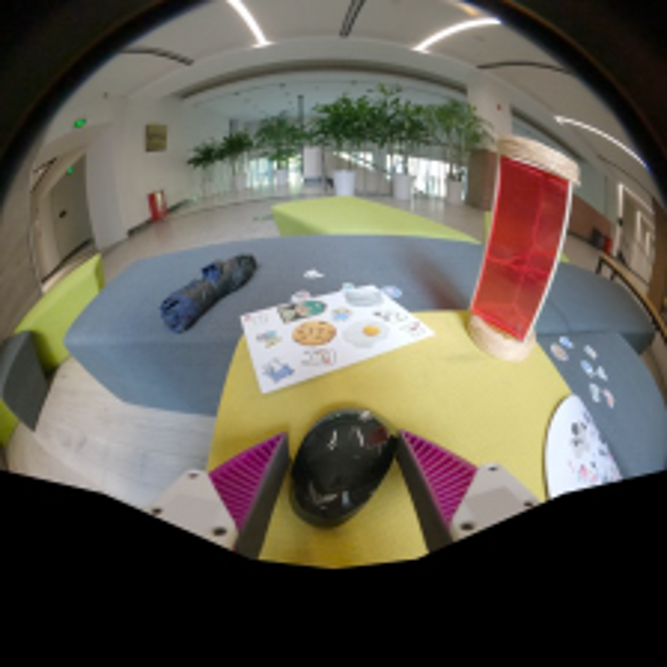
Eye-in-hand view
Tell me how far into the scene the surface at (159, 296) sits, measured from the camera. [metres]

I'd estimate 0.506 metres.

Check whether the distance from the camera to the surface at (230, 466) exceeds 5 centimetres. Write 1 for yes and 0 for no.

1

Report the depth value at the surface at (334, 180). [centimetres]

328.1 centimetres from the camera.

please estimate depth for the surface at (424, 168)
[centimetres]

Looks like 374.7 centimetres.

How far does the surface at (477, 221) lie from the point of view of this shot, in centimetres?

The surface at (477, 221) sits about 265.1 centimetres away.

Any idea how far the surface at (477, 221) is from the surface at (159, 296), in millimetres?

Best guess: 3326 millimetres.

